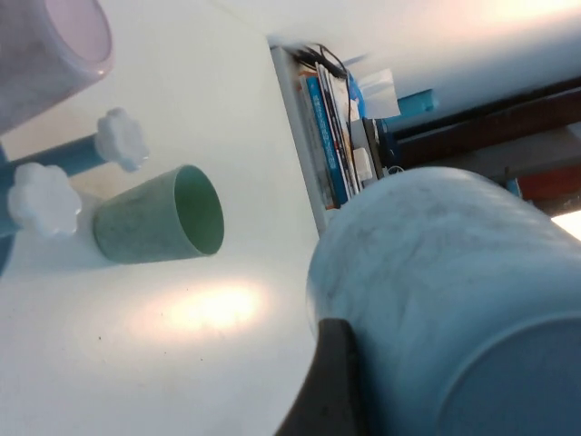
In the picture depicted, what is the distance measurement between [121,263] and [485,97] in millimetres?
2081

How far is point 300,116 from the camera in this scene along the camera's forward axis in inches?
40.70

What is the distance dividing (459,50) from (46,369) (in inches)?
51.06

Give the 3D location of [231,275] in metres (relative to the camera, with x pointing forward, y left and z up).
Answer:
(0.661, 0.067, -0.061)

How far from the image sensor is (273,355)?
705mm

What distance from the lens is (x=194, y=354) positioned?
1.790 ft

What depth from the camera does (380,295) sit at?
10.9cm

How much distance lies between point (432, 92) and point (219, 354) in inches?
57.43

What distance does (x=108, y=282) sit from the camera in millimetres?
463

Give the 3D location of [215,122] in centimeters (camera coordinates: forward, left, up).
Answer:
(74.7, 9.7, 14.1)

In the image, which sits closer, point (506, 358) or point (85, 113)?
point (506, 358)

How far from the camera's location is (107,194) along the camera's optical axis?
487 millimetres

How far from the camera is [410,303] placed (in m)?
0.100

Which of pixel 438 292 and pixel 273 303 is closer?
pixel 438 292

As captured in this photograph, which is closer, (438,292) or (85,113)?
(438,292)

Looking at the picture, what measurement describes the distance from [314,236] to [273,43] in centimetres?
37.1

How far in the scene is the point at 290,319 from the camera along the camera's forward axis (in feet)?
2.574

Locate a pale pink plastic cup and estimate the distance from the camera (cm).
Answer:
[50,50], 25.6 cm
